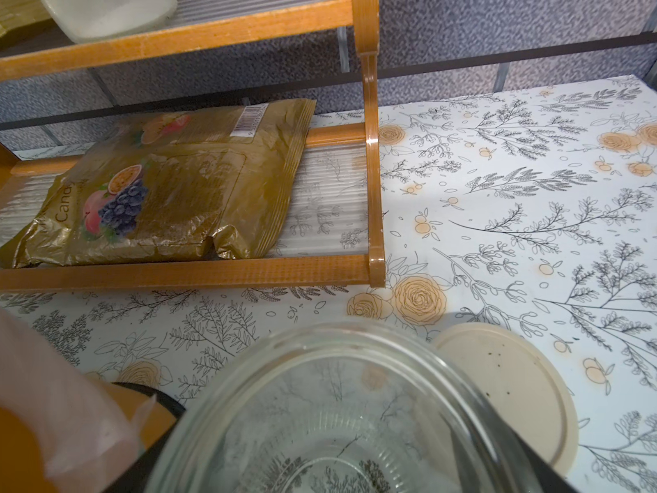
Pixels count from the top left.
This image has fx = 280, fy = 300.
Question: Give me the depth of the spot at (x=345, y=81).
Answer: 38.6 cm

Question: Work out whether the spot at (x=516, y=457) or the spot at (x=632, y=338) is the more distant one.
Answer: the spot at (x=632, y=338)

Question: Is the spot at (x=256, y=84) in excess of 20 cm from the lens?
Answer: yes

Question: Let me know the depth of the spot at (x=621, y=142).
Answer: 26.6 cm

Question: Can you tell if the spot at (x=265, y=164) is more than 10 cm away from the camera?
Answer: yes

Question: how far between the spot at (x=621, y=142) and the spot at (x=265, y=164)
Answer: 34.8 cm

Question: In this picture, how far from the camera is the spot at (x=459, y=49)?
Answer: 35.0 cm

